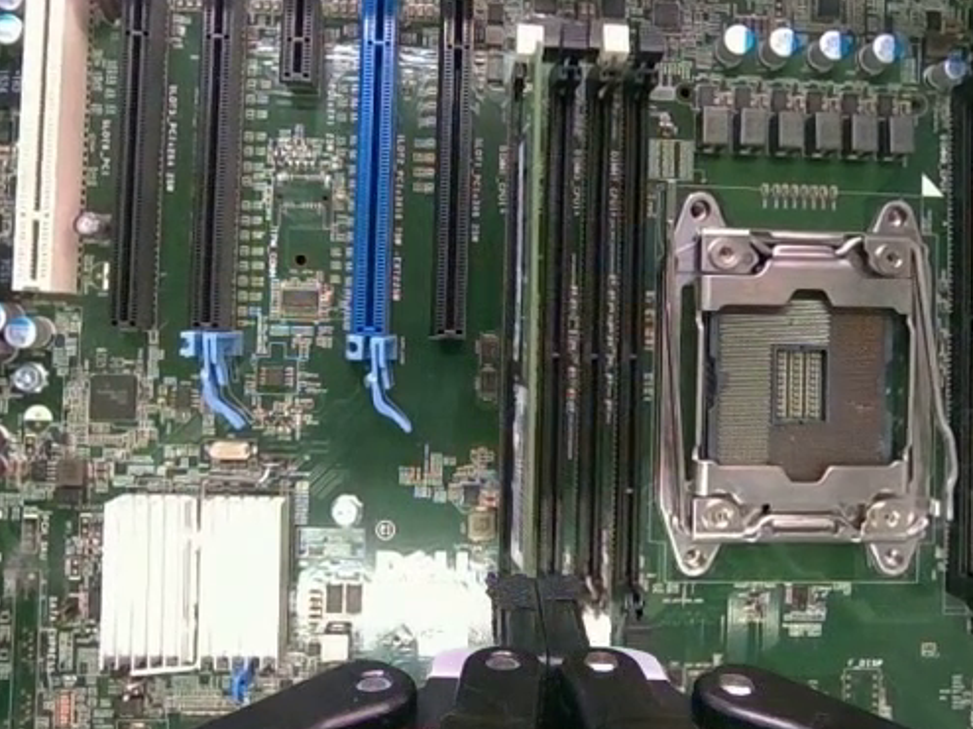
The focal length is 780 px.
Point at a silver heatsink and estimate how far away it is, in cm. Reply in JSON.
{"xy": [193, 578], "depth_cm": 19.4}
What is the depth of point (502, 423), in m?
0.207
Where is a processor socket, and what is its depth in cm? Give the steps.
Pixel: (806, 380)
Endpoints: (807, 232), (807, 541)
Size in pixels = 541 − 232 = 309 px
True size ≈ 8.3 cm
Distance = focal length × true size / size in pixels = 780 × 8.3 / 309 = 21.0 cm
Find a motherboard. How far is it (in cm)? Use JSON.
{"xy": [325, 283], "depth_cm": 20.6}
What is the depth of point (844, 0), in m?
0.216
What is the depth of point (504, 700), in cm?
9.0
